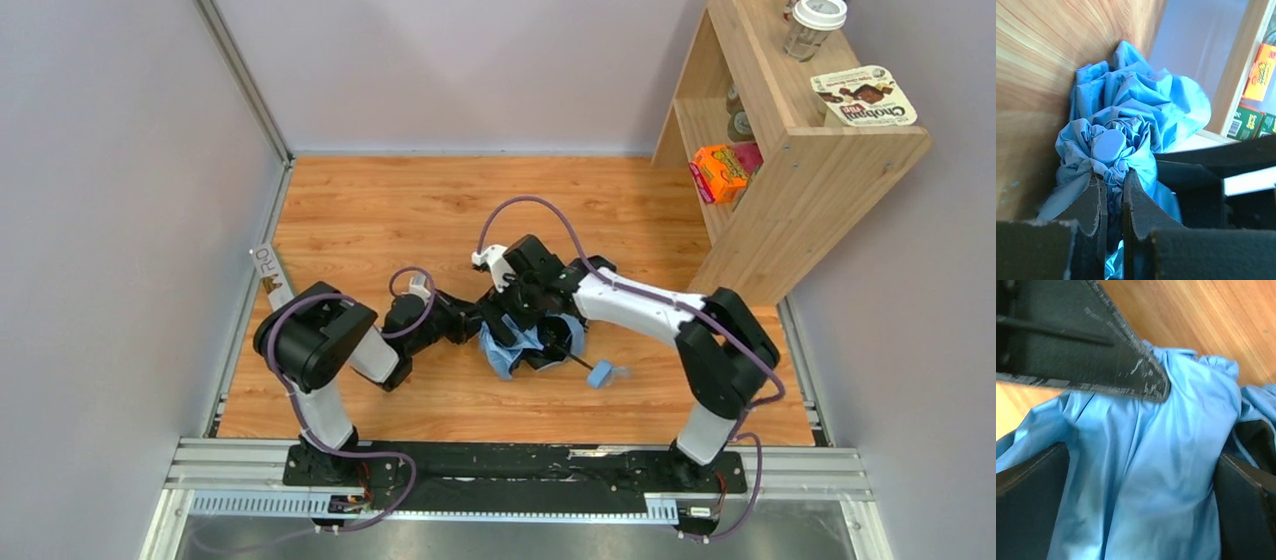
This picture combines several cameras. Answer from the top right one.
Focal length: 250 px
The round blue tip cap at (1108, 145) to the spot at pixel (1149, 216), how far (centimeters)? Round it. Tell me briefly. It comes to 6cm.
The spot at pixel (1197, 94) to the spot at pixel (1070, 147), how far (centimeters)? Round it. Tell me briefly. It comes to 15cm.
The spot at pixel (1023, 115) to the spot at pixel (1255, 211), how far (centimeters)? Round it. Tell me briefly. It comes to 17cm.
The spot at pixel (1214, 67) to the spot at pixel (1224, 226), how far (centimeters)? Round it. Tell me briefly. It comes to 66cm.
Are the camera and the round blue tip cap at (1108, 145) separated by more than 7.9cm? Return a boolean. True
